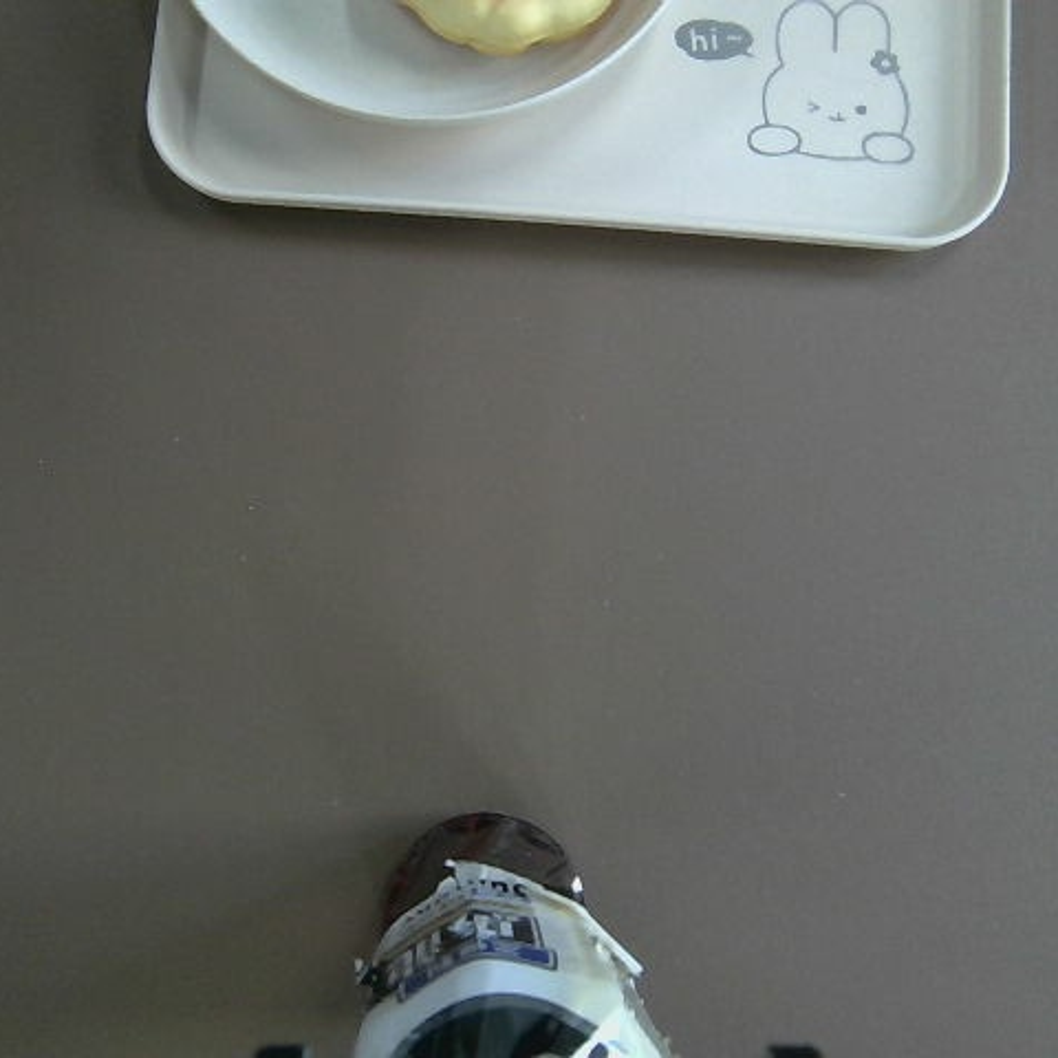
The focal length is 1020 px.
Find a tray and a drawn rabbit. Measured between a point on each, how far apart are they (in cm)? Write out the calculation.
Tray: at (699, 137), depth ≈ 37.3 cm
Drawn rabbit: at (836, 98), depth ≈ 37.4 cm
Offset in the image plane ≈ 5.3 cm
Depth offset = 37.4 - 37.3 = 0.1 cm
Straight-line distance = √(offset in the image plane² + depth offset²) = √(5.3² + 0.1²) = 5.3 cm
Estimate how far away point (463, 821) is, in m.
0.340
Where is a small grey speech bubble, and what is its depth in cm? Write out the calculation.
Position in the image: (710, 38)
Edges: (675, 40), (752, 40)
Size in the image = 752 - 675 = 77 px
Actual size ≈ 2.9 cm
Depth = focal length · actual size / size in the image = 1020 · 2.9 / 77 = 38.4 cm
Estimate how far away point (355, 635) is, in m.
0.354
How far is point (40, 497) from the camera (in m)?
0.361
